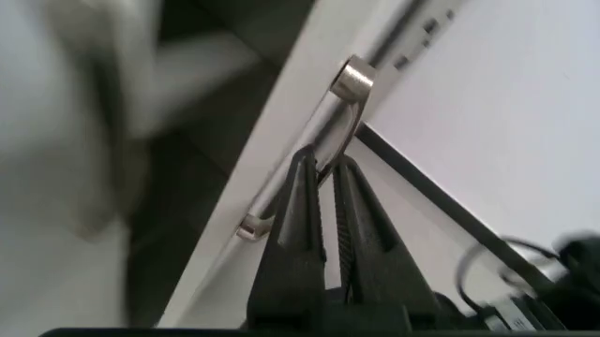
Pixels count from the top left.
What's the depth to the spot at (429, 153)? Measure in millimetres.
1050mm
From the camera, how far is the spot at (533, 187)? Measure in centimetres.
109.9cm
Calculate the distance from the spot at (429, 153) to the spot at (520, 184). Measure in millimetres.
383mm
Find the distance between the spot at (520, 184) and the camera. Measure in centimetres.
110.5cm
